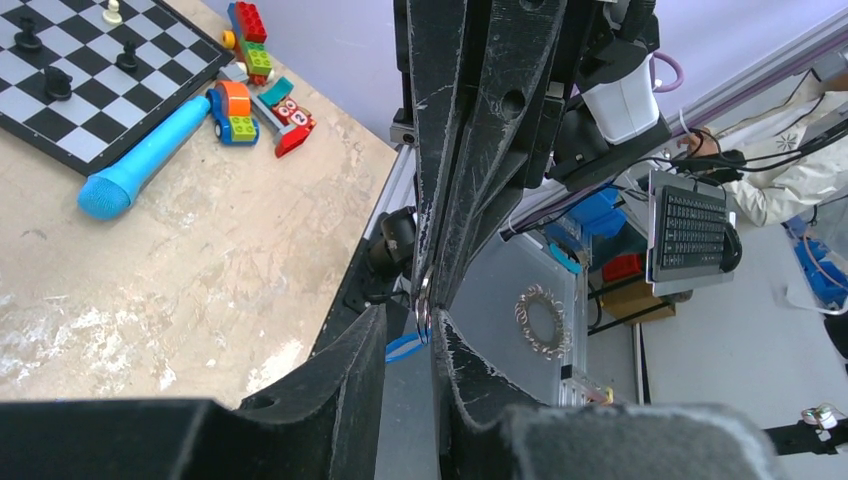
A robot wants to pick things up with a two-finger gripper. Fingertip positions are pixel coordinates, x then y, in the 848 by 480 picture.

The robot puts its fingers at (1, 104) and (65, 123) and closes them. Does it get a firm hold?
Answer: No

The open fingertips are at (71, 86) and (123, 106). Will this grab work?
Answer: No

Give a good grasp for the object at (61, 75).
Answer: [[28, 76], [86, 98]]

